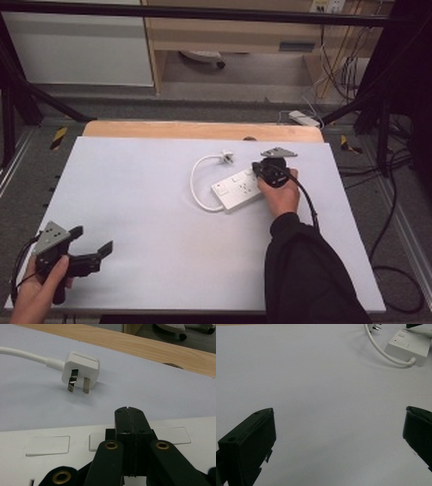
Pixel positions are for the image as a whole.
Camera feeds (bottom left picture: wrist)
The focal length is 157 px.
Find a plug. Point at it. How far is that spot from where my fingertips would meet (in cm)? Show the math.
Where the fingertips would meet: pixel (126, 419), depth: about 11.2 cm
Plug: pixel (81, 367), depth: about 15.7 cm
Ahead = object depth - fingertip depth = 15.7 - 11.2 = 4.5 cm
Right of the fingertips: about -4.2 cm
Down from the fingertips: about -4.9 cm
Straight-line distance = sqrt(ahead^2 + right^2 + down^2) = sqrt(4.5^2 + (-4.2)^2 + (-4.9)^2) = 7.9 cm
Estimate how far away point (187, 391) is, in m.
0.181
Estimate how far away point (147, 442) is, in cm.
7.7
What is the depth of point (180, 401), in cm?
17.2
